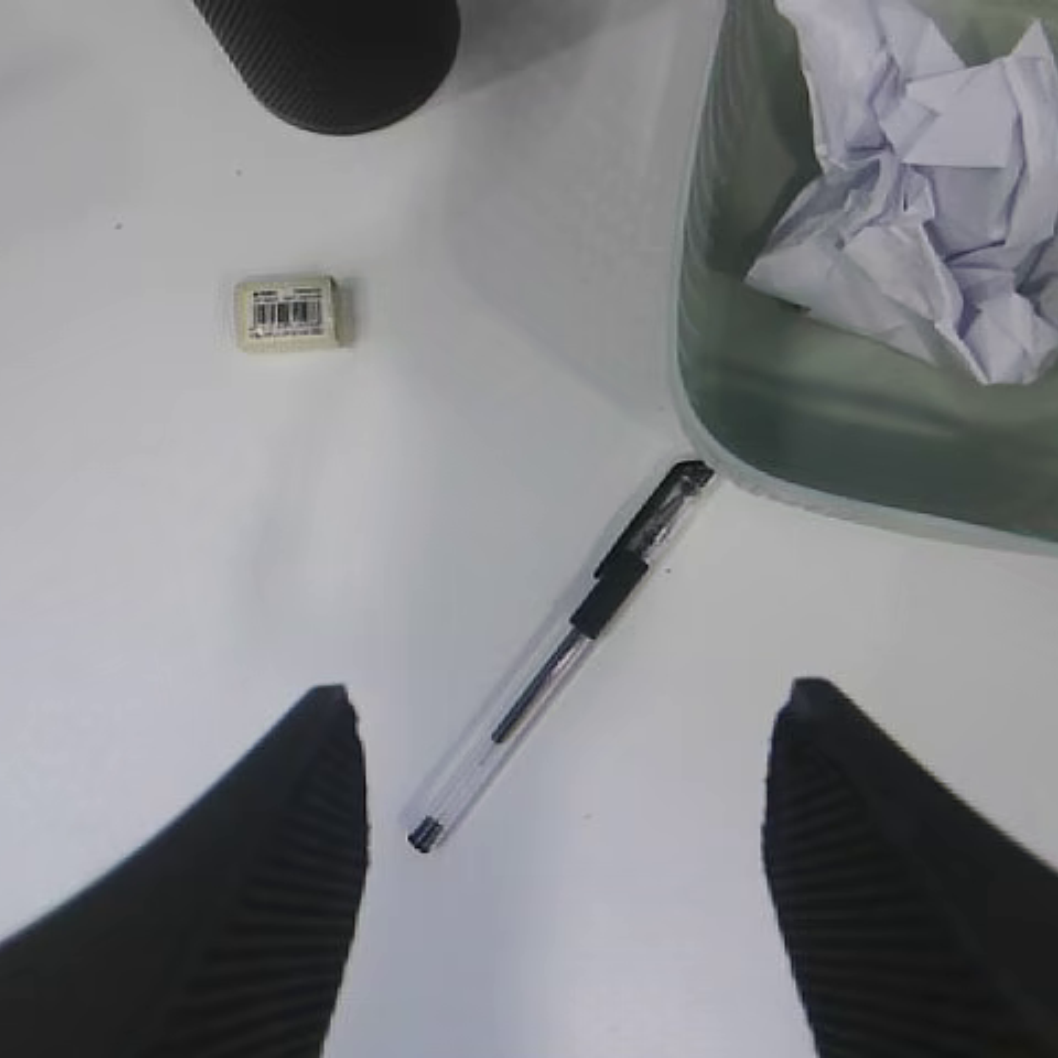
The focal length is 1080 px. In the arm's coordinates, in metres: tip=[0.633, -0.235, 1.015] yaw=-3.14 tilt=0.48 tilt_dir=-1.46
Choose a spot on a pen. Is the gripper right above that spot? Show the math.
Pen: pixel (565, 651)
Going straight down, the gripper lands at: (585, 598)
Error right in the image ≈ -0.007 m
Error up in the image ≈ -0.017 m
Image right, in the arm's axes = (cos(yaw), sin(yaw)) = (cos(-3.14), sin(-3.14)) = (-1.000, -0.002)
Image up, in the arm's axes = (-sin(yaw), cos(yaw)) = (0.002, -1.000)
Move = error right × image right + error up × image up = -0.007 × (-1.000, -0.002) + (-0.017) × (0.002, -1.000) = (0.007, 0.017) m
Target = tip + move = (0.633, -0.235) + (0.007, 0.017) = (0.640, -0.218) m
Distance to move = √(0.007² + 0.017²) = 0.018 m
Lined up (within 0.02 m)? 0.018 < 0.02, so yes
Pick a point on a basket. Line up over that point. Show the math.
Basket: pixel (895, 452)
Going straight down, the gripper lands at: (585, 598)
Error right in the image ≈ 0.100 m
Error up in the image ≈ 0.047 m
Image right, in the arm's axes = (cos(yaw), sin(yaw)) = (cos(-3.14), sin(-3.14)) = (-1.000, -0.002)
Image up, in the arm's axes = (-sin(yaw), cos(yaw)) = (0.002, -1.000)
Move = error right × image right + error up × image up = 0.100 × (-1.000, -0.002) + 0.047 × (0.002, -1.000) = (-0.100, -0.047) m
Target = tip + move = (0.633, -0.235) + (-0.100, -0.047) = (0.533, -0.282) m
Distance to move = √((-0.100)² + (-0.047)²) = 0.110 m
Lined up before moving (within 0.02 m)? 0.110 ≥ 0.02, so no
